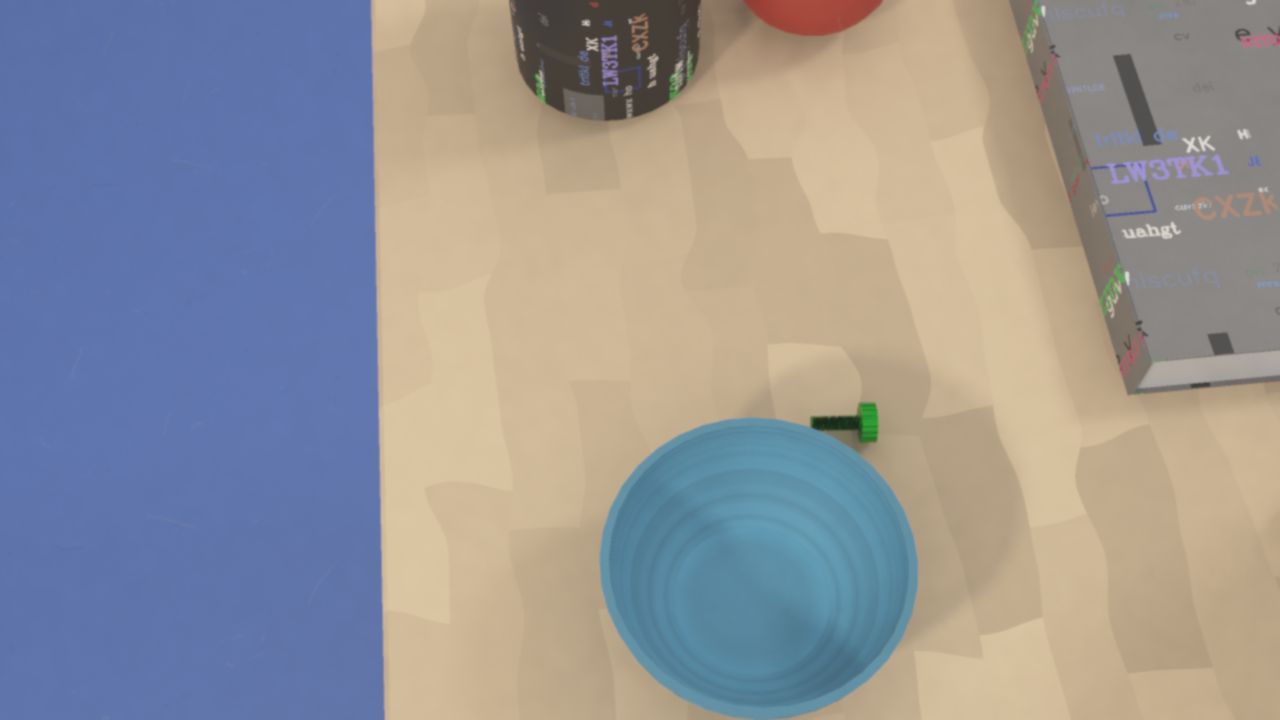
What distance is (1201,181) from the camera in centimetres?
53.9

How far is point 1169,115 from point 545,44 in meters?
0.24

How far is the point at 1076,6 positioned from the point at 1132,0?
2.3cm

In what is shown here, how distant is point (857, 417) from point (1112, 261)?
0.11 m

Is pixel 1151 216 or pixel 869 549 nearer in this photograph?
pixel 869 549

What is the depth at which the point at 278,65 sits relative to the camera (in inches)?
56.83

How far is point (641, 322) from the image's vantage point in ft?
1.78

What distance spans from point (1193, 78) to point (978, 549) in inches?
8.44

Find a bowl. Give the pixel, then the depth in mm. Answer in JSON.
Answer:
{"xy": [758, 568], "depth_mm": 489}

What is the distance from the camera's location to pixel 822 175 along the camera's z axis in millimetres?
574

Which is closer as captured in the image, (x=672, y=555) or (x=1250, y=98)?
(x=672, y=555)

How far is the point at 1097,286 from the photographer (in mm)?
545

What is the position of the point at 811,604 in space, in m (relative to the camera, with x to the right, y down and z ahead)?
(0.058, 0.082, 0.482)

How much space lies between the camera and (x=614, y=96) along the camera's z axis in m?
0.57

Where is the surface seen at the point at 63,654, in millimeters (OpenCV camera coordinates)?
(-462, 236, 1147)

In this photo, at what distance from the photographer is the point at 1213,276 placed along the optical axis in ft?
1.70

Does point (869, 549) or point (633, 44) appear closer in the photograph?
point (869, 549)

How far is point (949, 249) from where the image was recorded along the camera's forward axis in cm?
55.6
